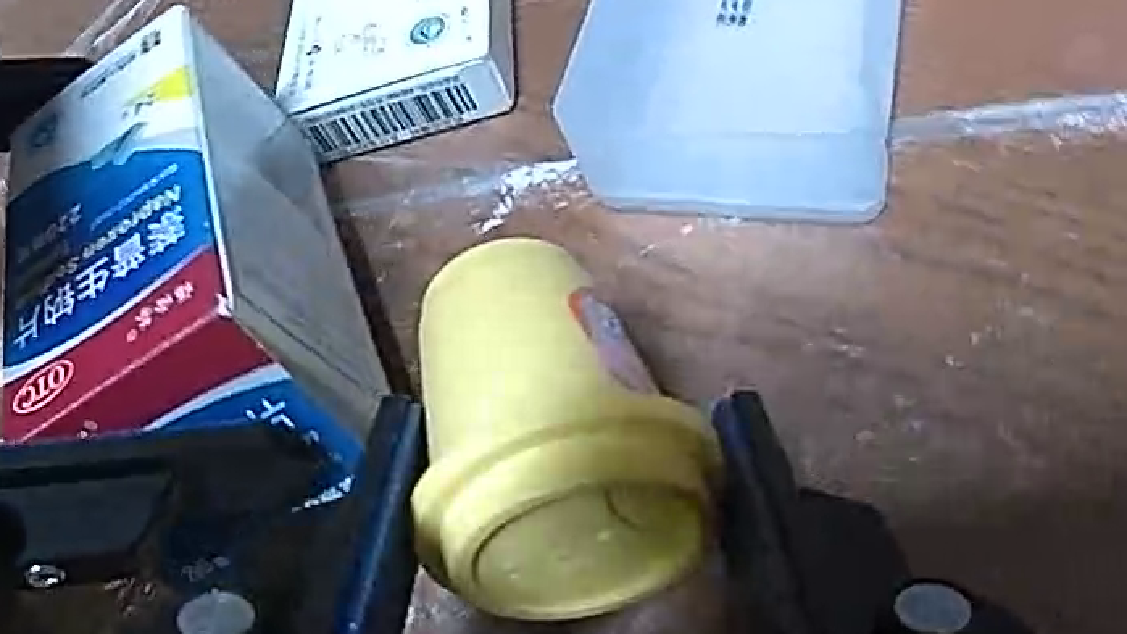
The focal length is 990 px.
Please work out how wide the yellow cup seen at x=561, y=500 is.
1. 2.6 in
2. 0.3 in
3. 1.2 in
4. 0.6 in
3
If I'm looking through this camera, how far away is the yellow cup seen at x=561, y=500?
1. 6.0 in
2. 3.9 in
2
